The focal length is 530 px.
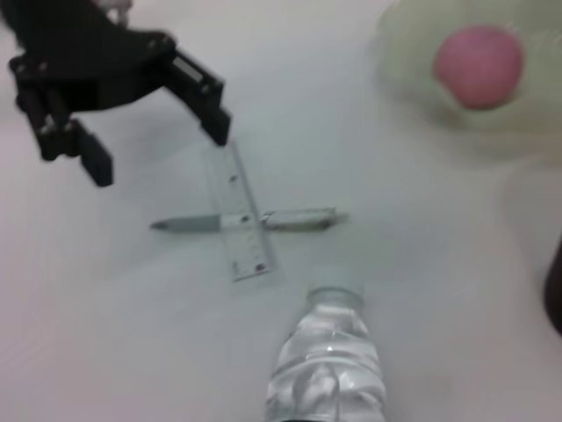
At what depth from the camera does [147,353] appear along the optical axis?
13.24 inches

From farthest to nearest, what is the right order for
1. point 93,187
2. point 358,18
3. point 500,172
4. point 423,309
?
point 358,18 > point 93,187 > point 500,172 > point 423,309

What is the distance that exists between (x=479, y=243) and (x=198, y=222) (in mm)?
198

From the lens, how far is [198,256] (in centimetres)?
38.1

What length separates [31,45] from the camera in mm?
292

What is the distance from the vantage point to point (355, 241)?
1.207 ft

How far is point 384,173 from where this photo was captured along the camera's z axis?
405mm

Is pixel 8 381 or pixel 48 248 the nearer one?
pixel 8 381

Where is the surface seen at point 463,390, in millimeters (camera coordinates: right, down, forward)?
(96, 97, 292)

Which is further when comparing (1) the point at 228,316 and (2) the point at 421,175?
(2) the point at 421,175

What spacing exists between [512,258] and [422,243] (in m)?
0.055

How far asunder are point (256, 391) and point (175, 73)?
196 mm

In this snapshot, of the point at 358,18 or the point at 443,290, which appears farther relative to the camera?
the point at 358,18

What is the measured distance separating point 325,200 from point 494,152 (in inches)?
5.22

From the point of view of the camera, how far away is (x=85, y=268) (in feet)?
1.279

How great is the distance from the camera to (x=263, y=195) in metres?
0.410

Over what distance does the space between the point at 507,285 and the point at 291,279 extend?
134 millimetres

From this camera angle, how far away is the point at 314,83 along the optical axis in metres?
0.494

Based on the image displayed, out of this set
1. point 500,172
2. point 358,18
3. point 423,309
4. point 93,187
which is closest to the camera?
point 423,309

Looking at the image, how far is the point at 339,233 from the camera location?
37.5 cm

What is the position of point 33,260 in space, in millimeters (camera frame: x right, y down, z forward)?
(-190, 37, 403)

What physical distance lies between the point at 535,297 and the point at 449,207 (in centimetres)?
8.4

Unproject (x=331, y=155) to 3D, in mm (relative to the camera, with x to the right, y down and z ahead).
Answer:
(36, -46, 428)
